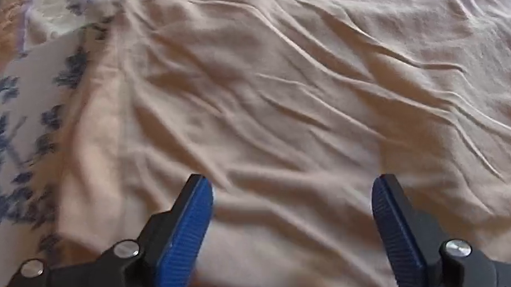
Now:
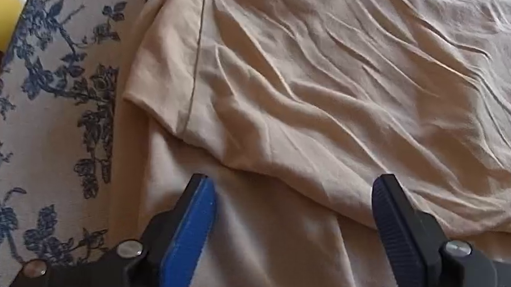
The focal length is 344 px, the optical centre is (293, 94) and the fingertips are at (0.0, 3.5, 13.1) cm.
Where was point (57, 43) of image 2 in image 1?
[8, 163]
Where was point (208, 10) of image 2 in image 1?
[128, 108]
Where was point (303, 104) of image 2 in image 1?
[243, 197]
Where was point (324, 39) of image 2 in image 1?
[259, 106]
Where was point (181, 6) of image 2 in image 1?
[97, 114]
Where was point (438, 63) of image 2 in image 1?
[400, 99]
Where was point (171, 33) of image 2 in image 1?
[90, 150]
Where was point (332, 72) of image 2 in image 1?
[274, 146]
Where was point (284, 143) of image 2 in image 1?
[222, 253]
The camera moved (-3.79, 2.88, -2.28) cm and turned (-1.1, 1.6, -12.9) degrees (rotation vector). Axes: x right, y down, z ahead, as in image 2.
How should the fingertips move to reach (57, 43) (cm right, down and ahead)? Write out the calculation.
In image 1: (8, 163)
Lens distortion: too large to triangulate
Depth ~ 16.2 cm
Right of the camera ~ -13.6 cm
Down from the camera ~ -2.9 cm
Offset = (right, down, depth) - fingertips = (-13.6, -2.9, 16.2) - (0.0, 3.5, 13.1) = (-13.6, -6.4, 3.1) cm
If I closed now, would that point be between the fingertips? no
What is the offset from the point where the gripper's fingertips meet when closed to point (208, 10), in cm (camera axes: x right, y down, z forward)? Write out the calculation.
In image 1: (128, 108)
Lens distortion: too large to triangulate
Depth ~ 17.0 cm
Right of the camera ~ -4.4 cm
Down from the camera ~ -4.3 cm
Offset = (right, down, depth) - fingertips = (-4.4, -4.3, 17.0) - (0.0, 3.5, 13.1) = (-4.4, -7.8, 3.9) cm
If I closed now, would that point be between the fingertips? no
